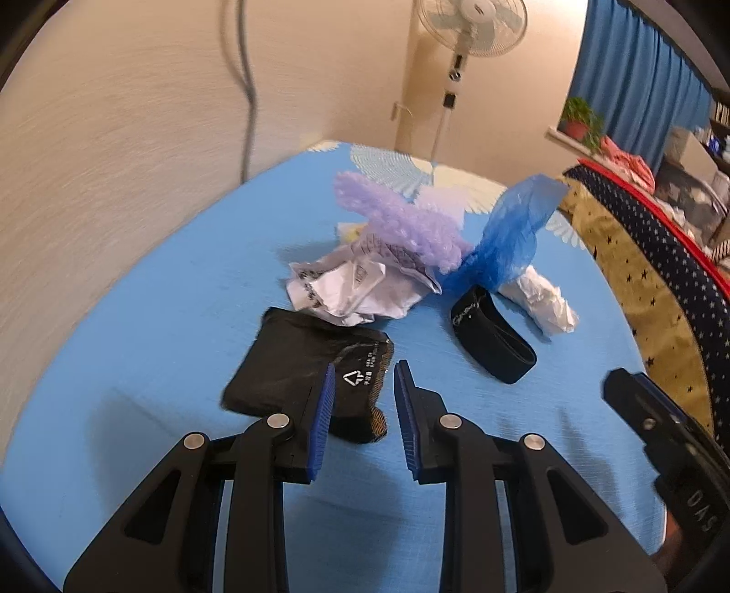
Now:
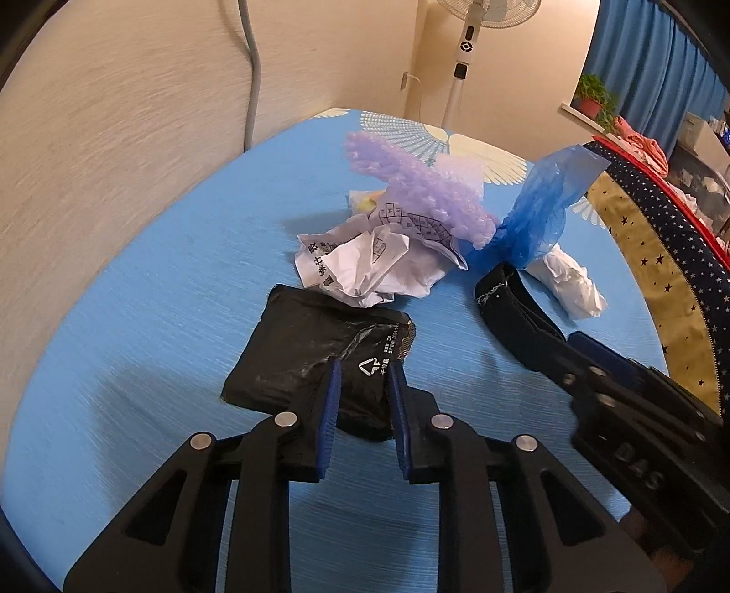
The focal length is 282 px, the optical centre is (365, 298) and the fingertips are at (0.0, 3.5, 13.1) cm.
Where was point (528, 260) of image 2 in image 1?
[497, 282]
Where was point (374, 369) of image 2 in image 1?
[358, 381]
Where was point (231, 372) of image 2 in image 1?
[229, 383]
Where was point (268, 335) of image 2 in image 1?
[263, 350]
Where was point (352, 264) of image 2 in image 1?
[337, 289]
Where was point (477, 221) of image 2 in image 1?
[442, 249]
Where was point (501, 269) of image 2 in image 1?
[473, 292]
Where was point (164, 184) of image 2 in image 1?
[168, 211]
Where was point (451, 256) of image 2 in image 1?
[426, 281]
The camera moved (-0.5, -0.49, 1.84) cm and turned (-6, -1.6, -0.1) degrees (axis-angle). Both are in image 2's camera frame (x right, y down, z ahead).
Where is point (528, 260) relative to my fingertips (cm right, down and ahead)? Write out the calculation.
In image 1: (497, 282)
Lens distortion: too large to triangulate
Depth by eye ≈ 15.7 cm
Right of the camera ≈ 10.3 cm
Down from the camera ≈ -2.4 cm
From the fingertips = (right, down, depth) − fingertips = (10.3, -2.4, 15.7) − (0.0, 3.5, 13.1) = (10.3, -5.9, 2.6) cm
Is that point where the fingertips would close? no
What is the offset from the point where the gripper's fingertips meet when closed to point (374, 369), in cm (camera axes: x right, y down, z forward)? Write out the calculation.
In image 1: (358, 381)
Lens distortion: small
Corrected for the turn = (358, 381) rotated by (6, 1.6, 0.1) degrees = (366, 350)
Parallax in y = 350 − 369 = -19 px
Pixels from centre = 350 − 298 = 52 px
Depth = (focal length × move down − pixels from centre × move ahead) / parallax = (282 × (-0.49) − 52 × 1.84) / (-19) = (-138.18 − 95.68) / (-19) = -233.86 / (-19) = 12.3 cm
Right of the camera = (x − centre x) × depth / focal length = (374 − 365) × 12.3 / 282 = 0.4 cm
Down from the camera = (y − centre y) × depth / focal length = (369 − 298) × 12.3 / 282 = 3.1 cm
From the fingertips = (right, down, depth) − fingertips = (0.4, 3.1, 12.3) − (0.0, 3.5, 13.1) = (0.4, -0.4, -0.8) cm
Is that point where the fingertips would close? yes
